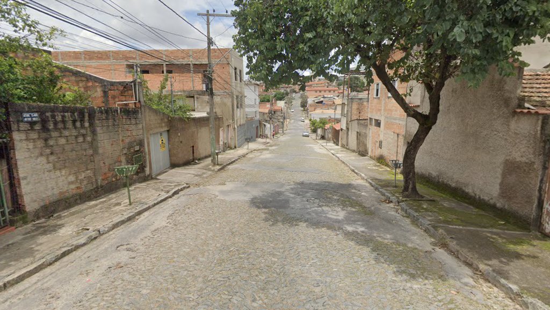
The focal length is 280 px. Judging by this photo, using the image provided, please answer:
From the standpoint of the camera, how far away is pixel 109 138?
9438mm

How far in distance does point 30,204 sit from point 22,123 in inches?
73.0

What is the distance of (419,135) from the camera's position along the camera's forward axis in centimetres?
873

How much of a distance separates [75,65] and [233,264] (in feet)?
111

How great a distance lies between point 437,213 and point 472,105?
3.43 meters

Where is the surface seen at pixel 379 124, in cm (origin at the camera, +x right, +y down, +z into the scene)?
(691, -204, 1880)

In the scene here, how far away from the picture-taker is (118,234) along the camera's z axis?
253 inches

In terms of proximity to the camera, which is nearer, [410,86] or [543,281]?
[543,281]

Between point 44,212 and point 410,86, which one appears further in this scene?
point 410,86

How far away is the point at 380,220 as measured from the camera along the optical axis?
7.52 metres

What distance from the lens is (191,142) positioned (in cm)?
1647

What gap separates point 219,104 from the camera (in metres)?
25.2

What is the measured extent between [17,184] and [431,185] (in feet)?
41.5

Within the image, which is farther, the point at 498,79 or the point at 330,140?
the point at 330,140

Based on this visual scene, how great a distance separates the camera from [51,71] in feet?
25.4

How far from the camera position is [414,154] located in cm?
888

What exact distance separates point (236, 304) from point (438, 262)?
377 centimetres

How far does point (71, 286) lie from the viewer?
4.33 m

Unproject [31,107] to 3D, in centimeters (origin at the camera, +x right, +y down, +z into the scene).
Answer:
(-570, -111, 665)

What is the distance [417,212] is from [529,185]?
2.46 metres

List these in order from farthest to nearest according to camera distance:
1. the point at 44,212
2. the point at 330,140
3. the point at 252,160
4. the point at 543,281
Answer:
the point at 330,140
the point at 252,160
the point at 44,212
the point at 543,281

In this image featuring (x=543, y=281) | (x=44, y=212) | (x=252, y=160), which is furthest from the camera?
(x=252, y=160)

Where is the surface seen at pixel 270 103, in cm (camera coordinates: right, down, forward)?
(-90, -1154, 6325)
